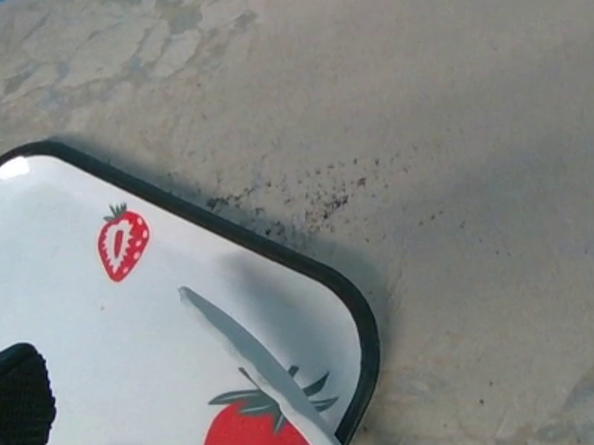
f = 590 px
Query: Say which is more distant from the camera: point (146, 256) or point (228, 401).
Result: point (146, 256)
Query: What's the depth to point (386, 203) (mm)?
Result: 295 mm
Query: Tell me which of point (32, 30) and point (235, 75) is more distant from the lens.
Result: point (32, 30)
